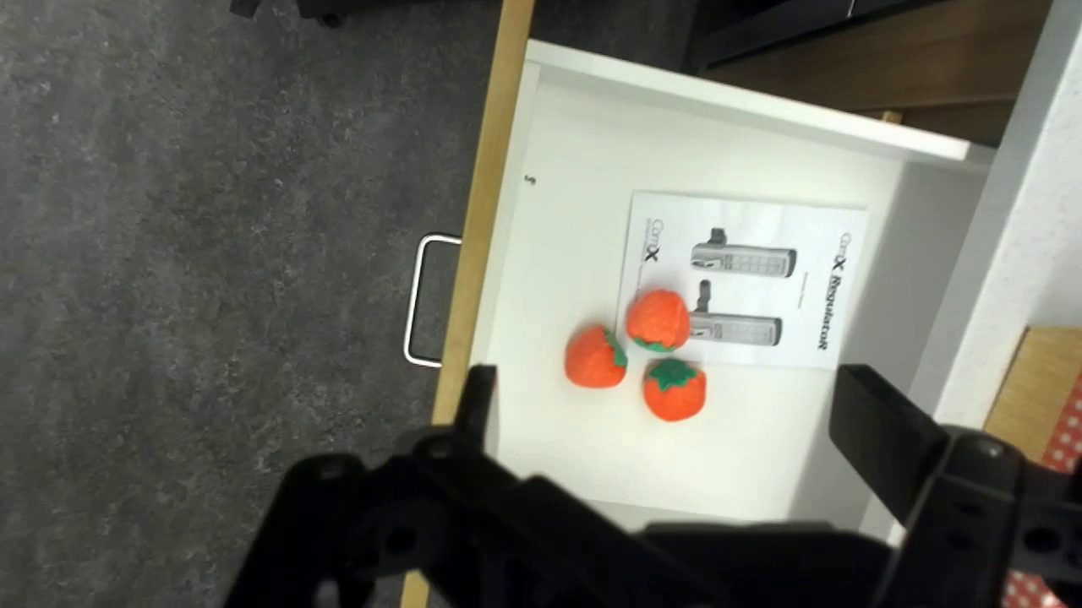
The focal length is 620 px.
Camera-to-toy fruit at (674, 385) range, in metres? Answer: 0.526
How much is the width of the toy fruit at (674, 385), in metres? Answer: 0.052
